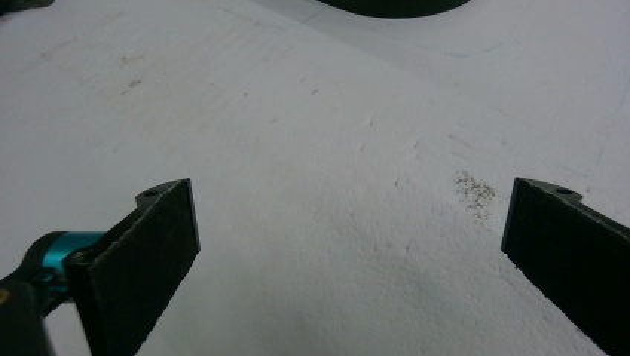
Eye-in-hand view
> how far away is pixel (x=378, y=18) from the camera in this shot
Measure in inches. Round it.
Approx. 9 inches.
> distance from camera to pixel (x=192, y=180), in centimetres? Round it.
Approx. 17 centimetres.
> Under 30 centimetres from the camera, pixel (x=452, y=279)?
Yes.
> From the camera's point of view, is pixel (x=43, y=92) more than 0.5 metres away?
No.
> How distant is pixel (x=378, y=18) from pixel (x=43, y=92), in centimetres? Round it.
Approx. 25 centimetres.
